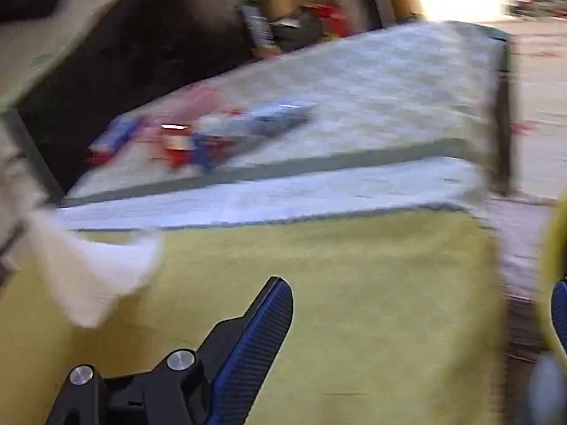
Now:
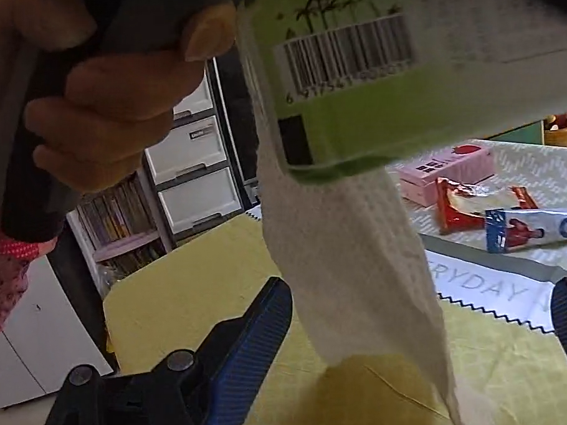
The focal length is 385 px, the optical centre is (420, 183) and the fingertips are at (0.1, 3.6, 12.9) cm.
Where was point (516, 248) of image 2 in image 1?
[220, 162]
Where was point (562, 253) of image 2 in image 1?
[261, 151]
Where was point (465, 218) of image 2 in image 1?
[187, 153]
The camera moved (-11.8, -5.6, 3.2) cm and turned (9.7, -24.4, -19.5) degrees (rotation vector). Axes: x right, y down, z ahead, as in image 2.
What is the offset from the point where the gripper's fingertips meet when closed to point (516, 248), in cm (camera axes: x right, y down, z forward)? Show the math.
Same point in image 1: (220, 162)
Lens distortion: too large to triangulate
Depth by eye: about 34.0 cm
Right of the camera: about 8.7 cm
Down from the camera: about 5.9 cm
From the fingertips = (right, down, depth) - fingertips = (8.7, 5.9, 34.0) - (0.1, 3.6, 12.9) = (8.6, 2.3, 21.1) cm
Is that point where the fingertips would close? no
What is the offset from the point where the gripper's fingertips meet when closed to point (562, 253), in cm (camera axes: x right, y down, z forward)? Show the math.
Same point in image 1: (261, 151)
Lens distortion: too large to triangulate
Depth by eye: about 32.3 cm
Right of the camera: about 12.7 cm
Down from the camera: about 6.3 cm
From the fingertips = (right, down, depth) - fingertips = (12.7, 6.3, 32.3) - (0.1, 3.6, 12.9) = (12.6, 2.7, 19.4) cm
Is that point where the fingertips would close? no
